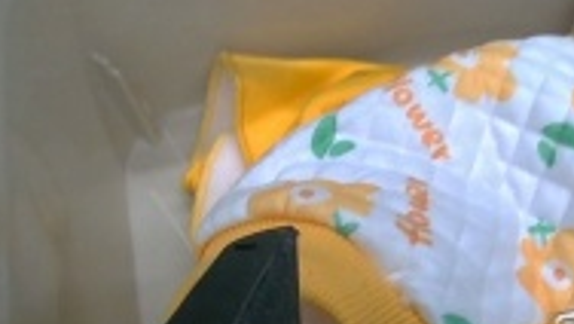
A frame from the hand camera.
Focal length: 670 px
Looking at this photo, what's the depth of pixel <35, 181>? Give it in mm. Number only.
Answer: 164
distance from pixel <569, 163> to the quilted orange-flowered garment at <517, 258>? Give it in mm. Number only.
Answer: 31
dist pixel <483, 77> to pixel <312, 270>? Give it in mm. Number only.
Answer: 85
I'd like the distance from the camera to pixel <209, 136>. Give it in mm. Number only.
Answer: 224
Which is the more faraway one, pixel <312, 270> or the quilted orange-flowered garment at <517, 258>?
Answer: quilted orange-flowered garment at <517, 258>
